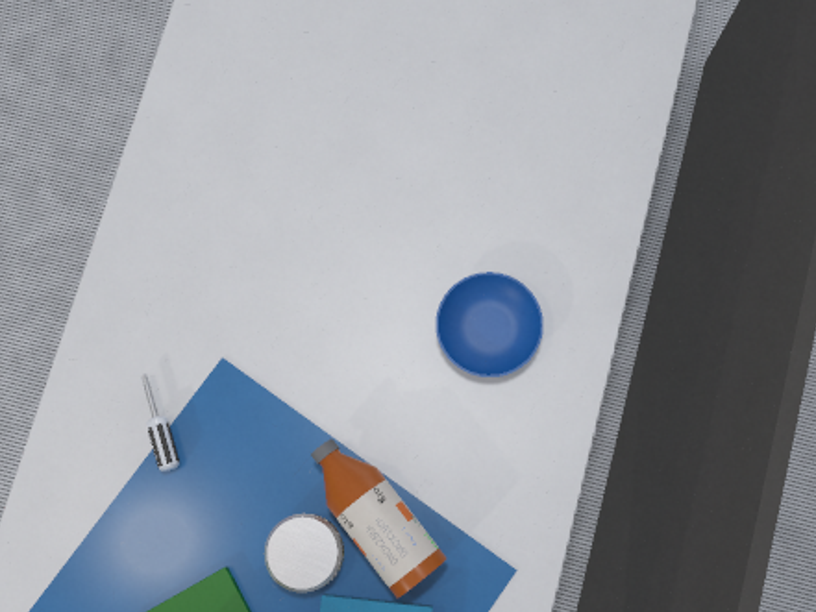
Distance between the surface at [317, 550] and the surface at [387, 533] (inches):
3.4
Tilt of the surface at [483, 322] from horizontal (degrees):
0
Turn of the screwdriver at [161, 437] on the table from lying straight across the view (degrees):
72
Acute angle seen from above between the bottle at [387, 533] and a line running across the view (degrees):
52
